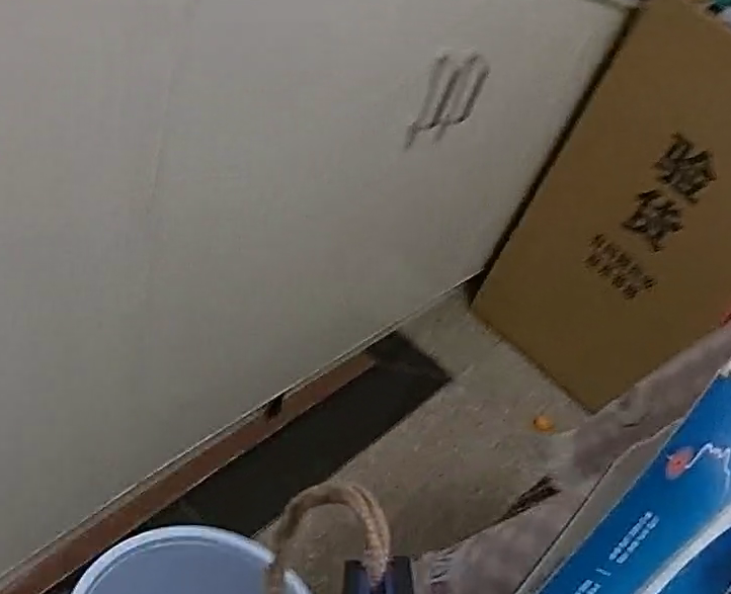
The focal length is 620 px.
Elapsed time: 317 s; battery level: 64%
> Estimate how far the long white cabinet at (10, 202) lies from pixel (450, 248) in the physical scene. (Unit: inches)
33.0
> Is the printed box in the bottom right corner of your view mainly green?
No, it is mainly blue.
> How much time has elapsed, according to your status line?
317 s
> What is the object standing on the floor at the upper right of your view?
A brown cardboard box
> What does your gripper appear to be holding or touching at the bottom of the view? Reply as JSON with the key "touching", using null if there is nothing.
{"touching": "tan rope loop"}
